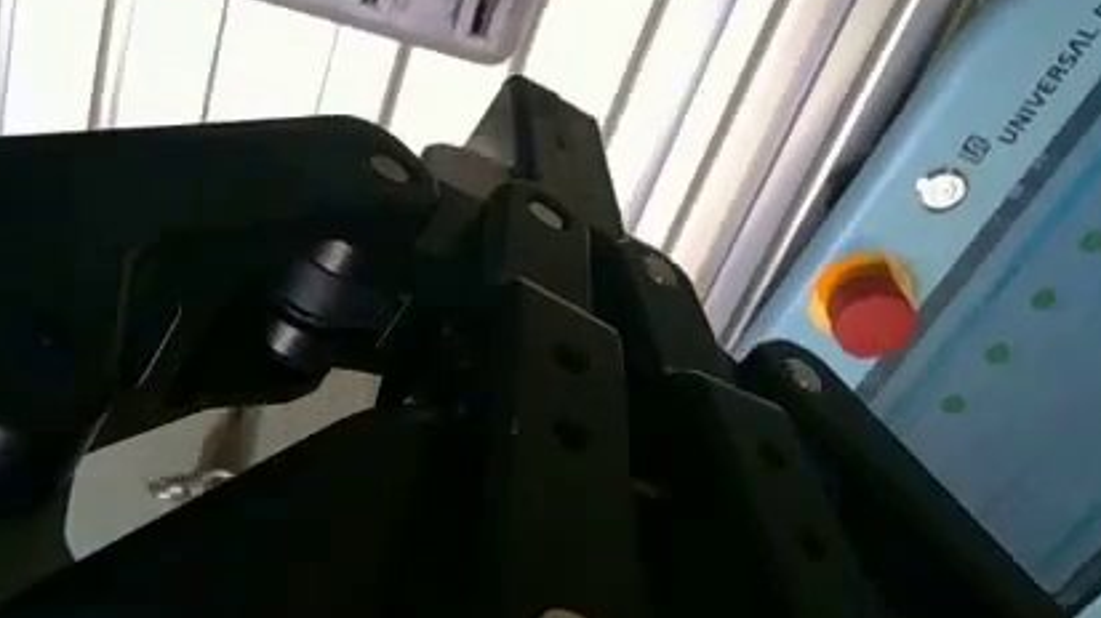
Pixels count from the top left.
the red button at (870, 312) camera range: 36 cm
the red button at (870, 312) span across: 3 cm
